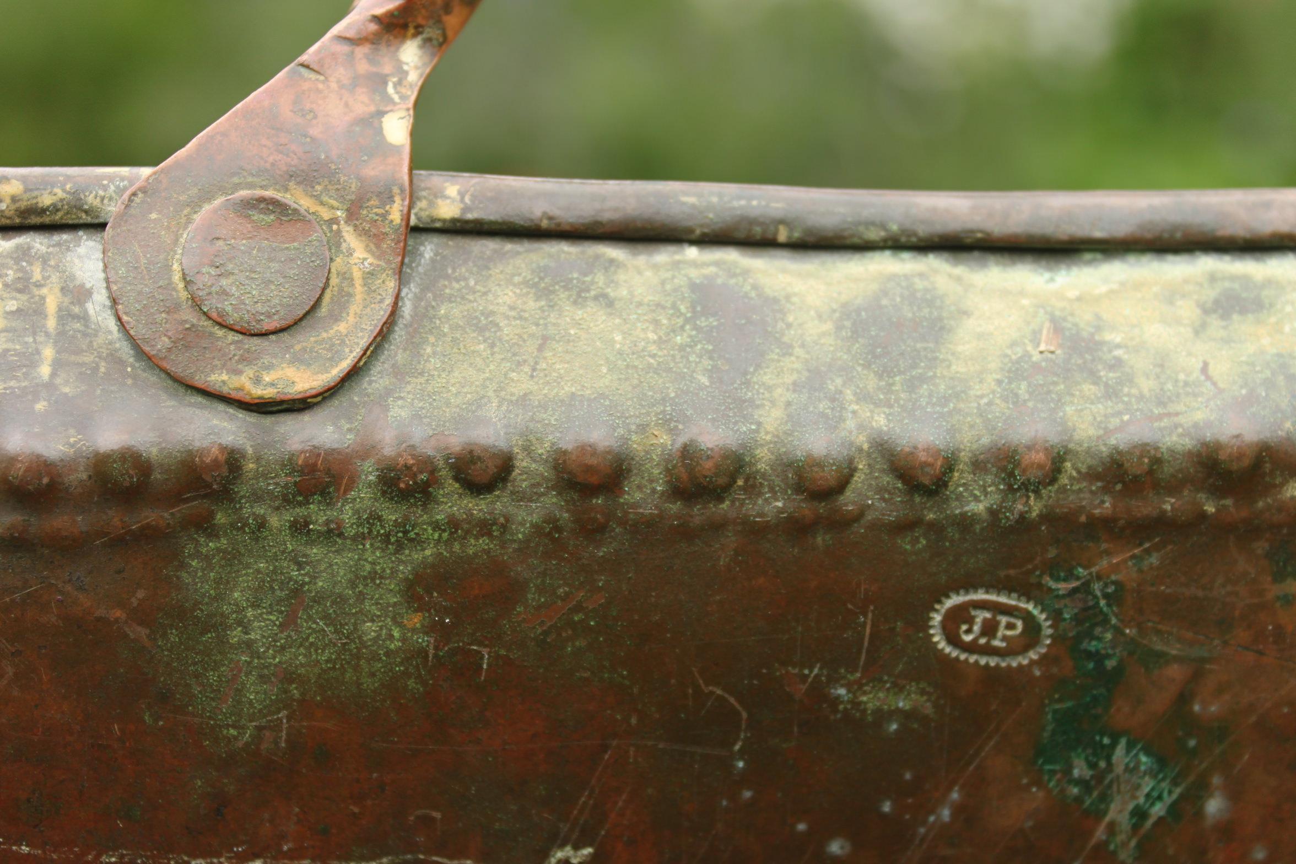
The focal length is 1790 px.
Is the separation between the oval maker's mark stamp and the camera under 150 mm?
No.
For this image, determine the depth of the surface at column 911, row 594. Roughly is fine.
182 mm.
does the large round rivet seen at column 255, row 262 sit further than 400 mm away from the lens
No.
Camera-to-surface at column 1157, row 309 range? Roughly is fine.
186 mm.
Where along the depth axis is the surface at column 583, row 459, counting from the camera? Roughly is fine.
177 mm.
